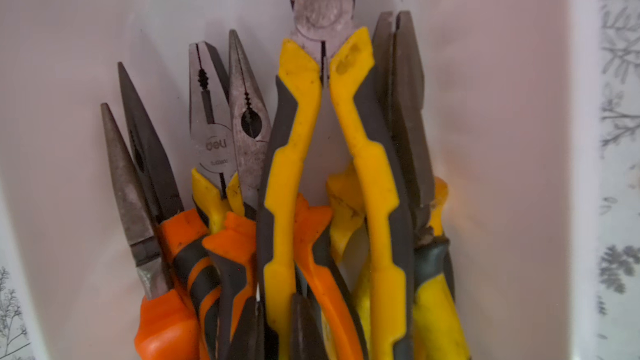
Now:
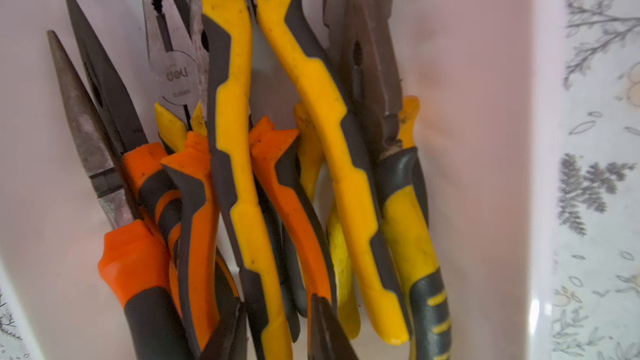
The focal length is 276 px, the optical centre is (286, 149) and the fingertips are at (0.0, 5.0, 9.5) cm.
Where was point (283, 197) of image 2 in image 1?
[319, 277]
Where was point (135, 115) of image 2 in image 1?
[173, 181]
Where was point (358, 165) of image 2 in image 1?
[398, 261]
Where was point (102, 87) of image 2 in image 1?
[145, 155]
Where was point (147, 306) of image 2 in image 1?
out of view
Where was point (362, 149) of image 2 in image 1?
[409, 245]
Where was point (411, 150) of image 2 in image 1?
[443, 241]
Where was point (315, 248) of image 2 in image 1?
[349, 328]
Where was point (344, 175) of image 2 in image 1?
[383, 266]
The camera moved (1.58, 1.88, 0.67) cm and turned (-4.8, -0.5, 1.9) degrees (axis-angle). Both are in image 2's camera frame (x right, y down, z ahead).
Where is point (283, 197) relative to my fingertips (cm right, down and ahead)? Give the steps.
Same point in image 1: (319, 277)
Lens distortion: small, but non-square pixels can throw off triangulation
Estimated depth ≈ 9.7 cm
Right of the camera = (x − centre x) × depth / focal length = (283 − 286) × 9.7 / 276 = -0.1 cm
Down from the camera = (y − centre y) × depth / focal length = (197 − 149) × 9.7 / 276 = 1.7 cm
Offset = (right, down, depth) − fingertips = (-0.1, 1.7, 9.7) − (0.0, 5.0, 9.5) = (-0.1, -3.3, 0.2) cm
Between the fingers? no
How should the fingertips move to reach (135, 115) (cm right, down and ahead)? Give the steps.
Same point in image 1: (173, 181)
Lens distortion: small, but non-square pixels can throw off triangulation
Estimated depth ≈ 12.3 cm
Right of the camera = (x − centre x) × depth / focal length = (135 − 286) × 12.3 / 276 = -6.7 cm
Down from the camera = (y − centre y) × depth / focal length = (115 − 149) × 12.3 / 276 = -1.5 cm
Offset = (right, down, depth) − fingertips = (-6.7, -1.5, 12.3) − (0.0, 5.0, 9.5) = (-6.7, -6.5, 2.8) cm
Between the fingers? no
